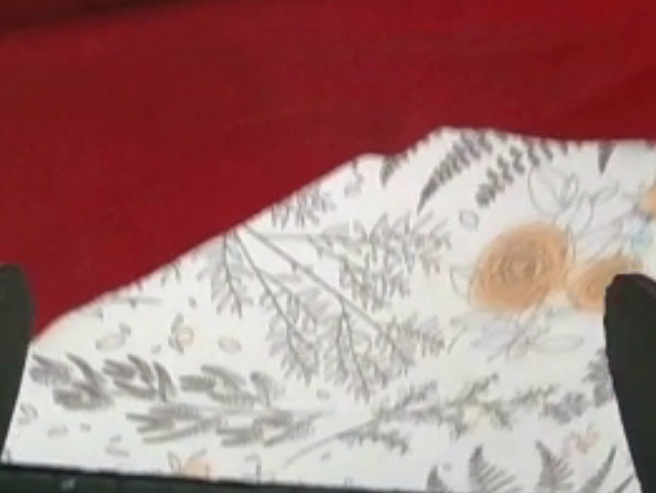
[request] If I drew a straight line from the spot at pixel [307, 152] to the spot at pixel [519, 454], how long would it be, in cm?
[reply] 19.5
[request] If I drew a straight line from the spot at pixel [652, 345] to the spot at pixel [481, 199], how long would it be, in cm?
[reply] 19.9
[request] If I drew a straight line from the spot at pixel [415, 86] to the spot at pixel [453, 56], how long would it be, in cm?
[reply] 1.5
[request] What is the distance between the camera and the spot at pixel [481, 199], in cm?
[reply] 32.8
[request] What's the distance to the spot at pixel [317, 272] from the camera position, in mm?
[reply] 324
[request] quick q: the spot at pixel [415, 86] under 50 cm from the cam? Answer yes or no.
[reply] Yes
